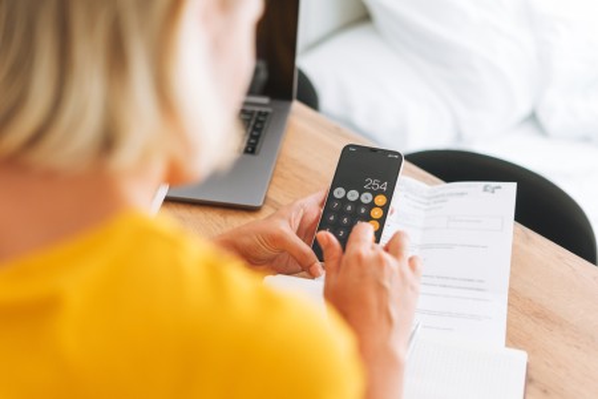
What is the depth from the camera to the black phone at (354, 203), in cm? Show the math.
Edges: (374, 147), (344, 250)
Real span across the view ≈ 12.2 cm
Apparent span = √((374 − 344)² + (250 − 147)²) = 107 px
Focal length ≈ 760 px
Depth = focal length × real span ÷ apparent span = 760 × 12.2 ÷ 107 = 86.7 cm
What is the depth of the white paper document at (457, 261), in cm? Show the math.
Edges: (448, 183), (448, 339)
Real span across the view ≈ 17.5 cm
Apparent span = 339 − 183 = 156 px
Depth = focal length × real span ÷ apparent span = 760 × 17.5 ÷ 156 = 85.3 cm
